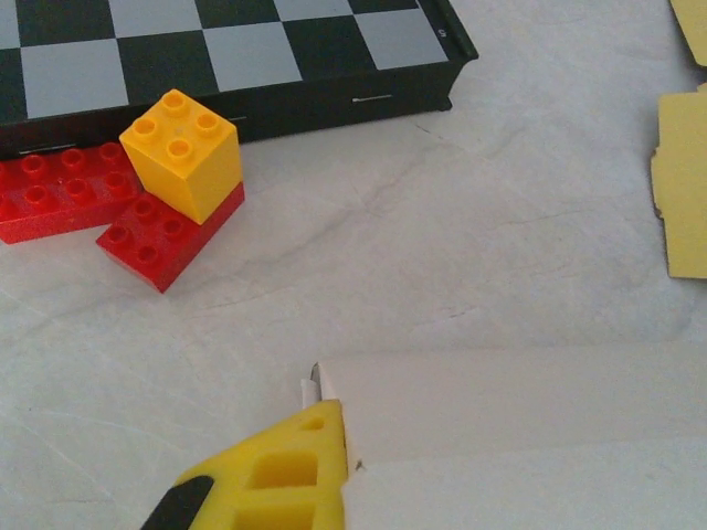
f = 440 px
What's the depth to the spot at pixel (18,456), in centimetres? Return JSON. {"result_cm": 16.9}
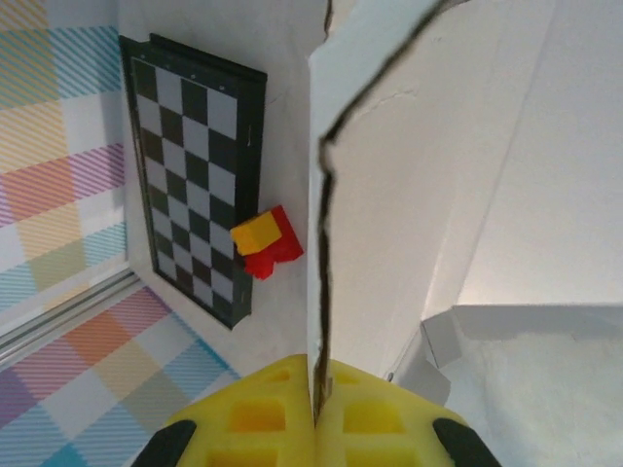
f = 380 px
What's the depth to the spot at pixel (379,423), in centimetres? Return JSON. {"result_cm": 7.2}
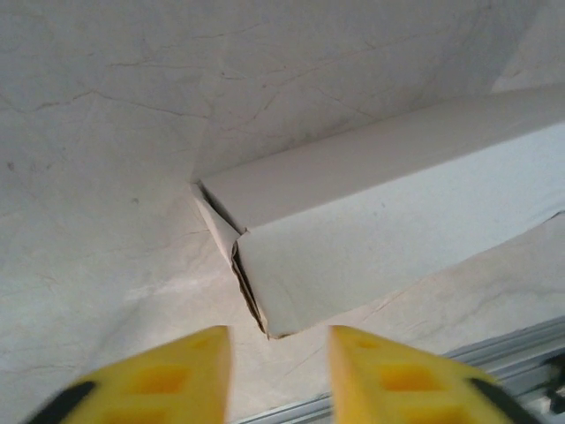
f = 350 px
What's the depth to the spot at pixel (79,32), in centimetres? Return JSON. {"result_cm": 16.9}
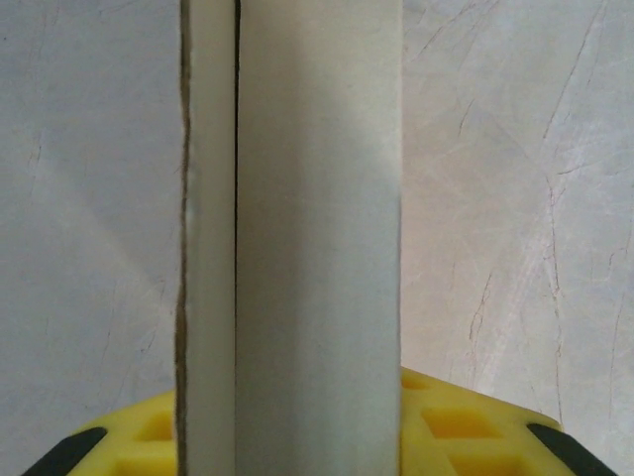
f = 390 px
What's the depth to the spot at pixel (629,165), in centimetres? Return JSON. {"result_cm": 17.9}
